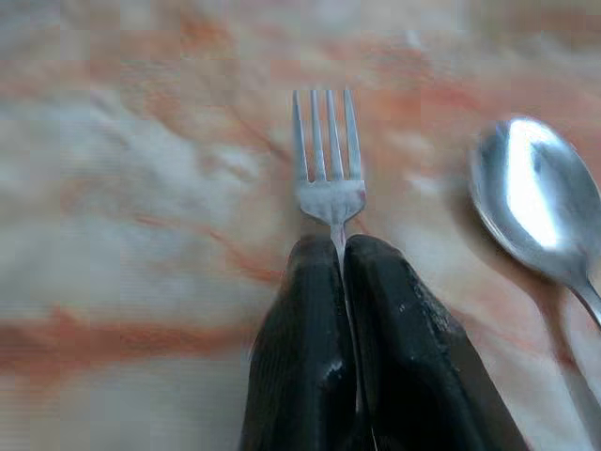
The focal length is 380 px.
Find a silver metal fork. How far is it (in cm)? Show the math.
Position in the image: (332, 201)
Edges: (296, 181), (361, 178)
Apparent span = √((361 − 296)² + (181 − 178)²) = 65 px
True span ≈ 2.4 cm
Depth = focal length × true span ÷ apparent span = 380 × 2.4 ÷ 65 = 14.0 cm
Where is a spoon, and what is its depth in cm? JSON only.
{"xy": [535, 193], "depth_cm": 12.2}
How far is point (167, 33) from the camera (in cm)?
24.3
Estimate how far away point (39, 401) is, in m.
0.098
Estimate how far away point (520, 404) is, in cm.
9.1
